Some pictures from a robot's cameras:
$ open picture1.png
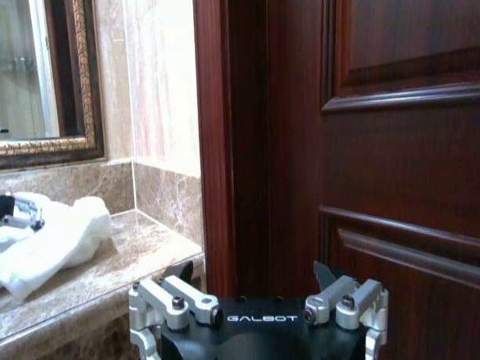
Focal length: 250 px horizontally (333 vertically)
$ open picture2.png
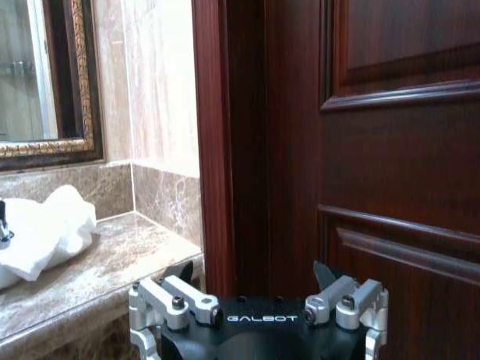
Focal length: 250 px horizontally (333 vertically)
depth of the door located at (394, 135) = 361 mm
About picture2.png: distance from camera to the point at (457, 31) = 305 mm
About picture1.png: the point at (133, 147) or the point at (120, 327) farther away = the point at (133, 147)
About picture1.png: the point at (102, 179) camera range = 731 mm
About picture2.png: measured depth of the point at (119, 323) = 433 mm
